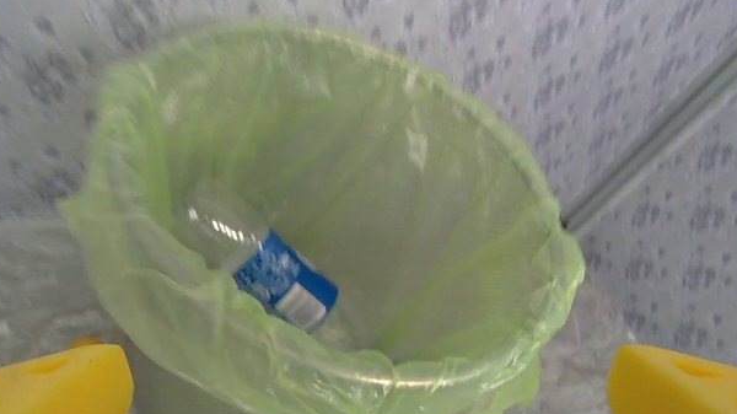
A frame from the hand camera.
**Question:** If the blue-labelled bottle at (279, 277) got shoved toward the green liner, would it move to the right from the camera's view?
**Answer:** yes

**Question:** To make space for a caption beside the green liner, away from the blue-labelled bottle at (279, 277), should the image be padded on the left or right edge?
**Answer:** right

